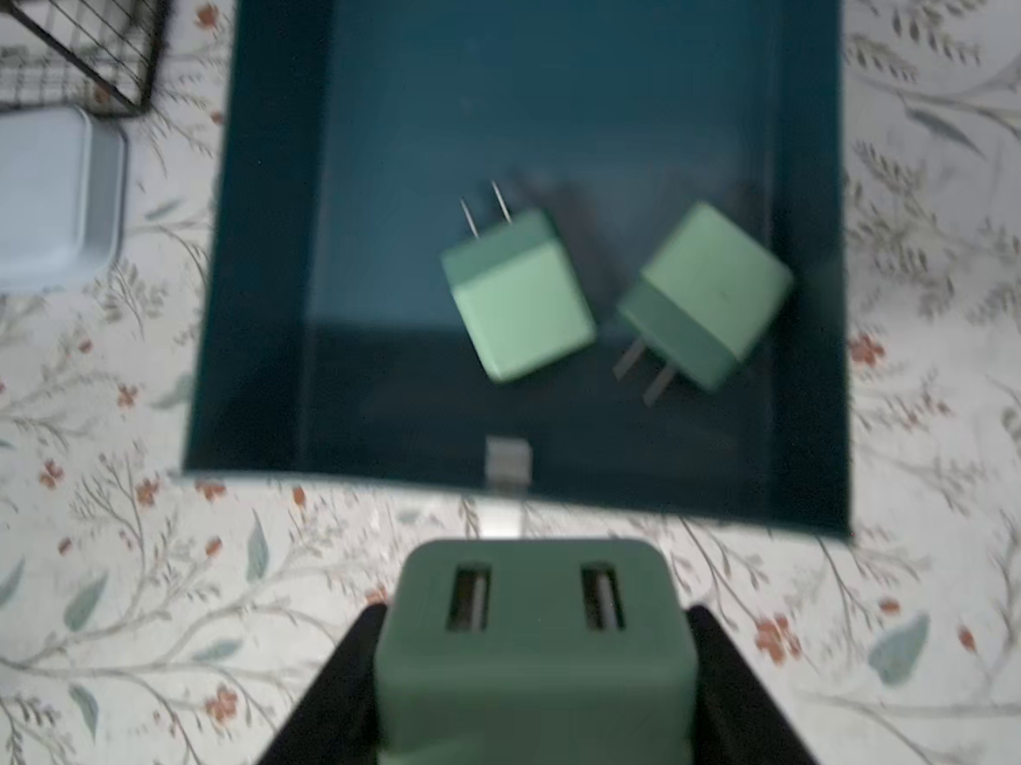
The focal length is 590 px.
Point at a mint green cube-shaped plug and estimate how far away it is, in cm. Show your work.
Location: (519, 299)
Endpoints: (489, 230), (548, 363)
Size in the image = √((548 − 489)² + (363 − 230)²) = 145 px
Actual size ≈ 4.6 cm
Distance = focal length × actual size / size in the image = 590 × 4.6 / 145 = 18.7 cm
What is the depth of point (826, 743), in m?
0.247
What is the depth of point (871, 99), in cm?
29.6
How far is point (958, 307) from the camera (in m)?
0.272
